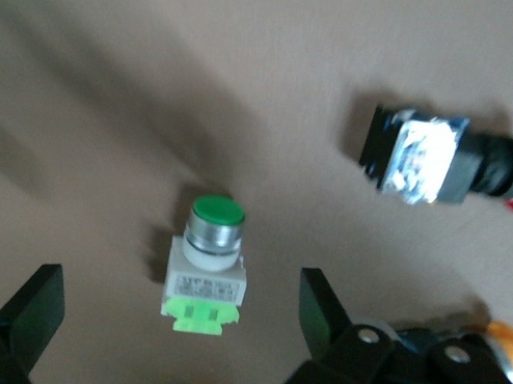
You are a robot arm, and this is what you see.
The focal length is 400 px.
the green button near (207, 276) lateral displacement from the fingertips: right 1.0 cm
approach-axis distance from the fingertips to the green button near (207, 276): 2.0 cm
